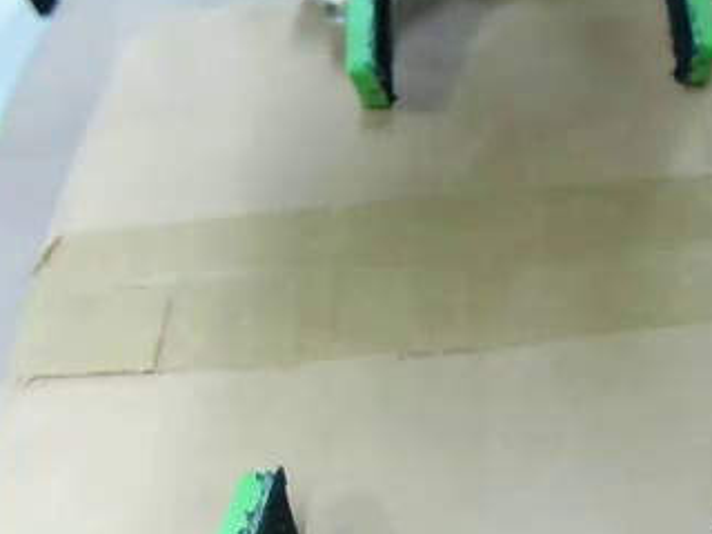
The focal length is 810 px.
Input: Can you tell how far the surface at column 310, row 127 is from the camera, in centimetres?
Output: 22.8 cm, roughly.
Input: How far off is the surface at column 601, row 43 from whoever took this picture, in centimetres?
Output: 22.5 cm from the camera.
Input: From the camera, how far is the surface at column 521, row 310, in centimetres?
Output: It's roughly 17.5 cm from the lens.
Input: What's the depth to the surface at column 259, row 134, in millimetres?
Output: I'd estimate 233 mm.
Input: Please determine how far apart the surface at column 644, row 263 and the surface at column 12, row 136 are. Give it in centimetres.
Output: Just about 39.1 cm.
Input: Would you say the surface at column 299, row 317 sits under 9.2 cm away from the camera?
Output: Nope.
